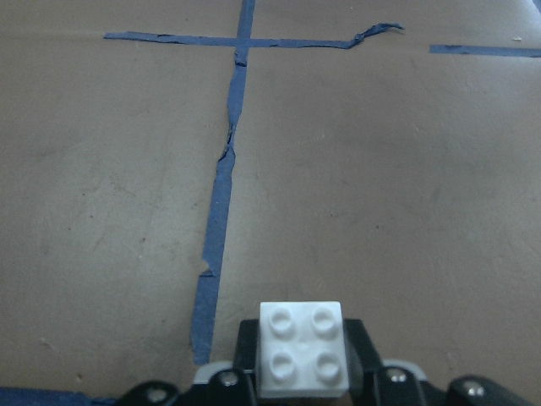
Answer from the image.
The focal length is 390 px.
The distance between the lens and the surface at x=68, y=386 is 15.4 centimetres.
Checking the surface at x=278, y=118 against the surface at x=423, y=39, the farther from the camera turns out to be the surface at x=423, y=39.
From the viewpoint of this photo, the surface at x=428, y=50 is 28.2 centimetres away.
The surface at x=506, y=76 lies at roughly 26.6 centimetres from the camera.
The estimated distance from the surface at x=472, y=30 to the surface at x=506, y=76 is 5.5 centimetres.
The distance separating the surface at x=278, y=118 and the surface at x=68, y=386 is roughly 17.3 centimetres.
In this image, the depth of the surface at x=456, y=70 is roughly 26.9 centimetres.
